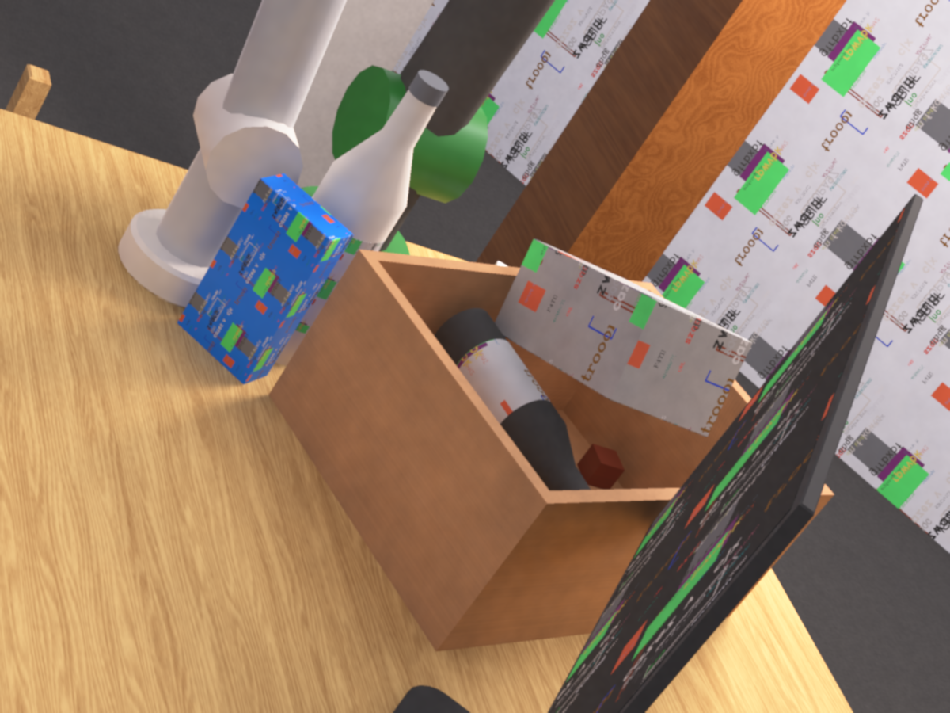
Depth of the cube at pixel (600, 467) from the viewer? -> ~5.6 feet.
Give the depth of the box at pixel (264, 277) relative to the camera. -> ~4.9 feet.
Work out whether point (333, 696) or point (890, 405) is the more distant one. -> Point (890, 405).
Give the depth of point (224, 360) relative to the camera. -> ~5.0 feet.
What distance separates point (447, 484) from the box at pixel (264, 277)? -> ~0.9 feet.
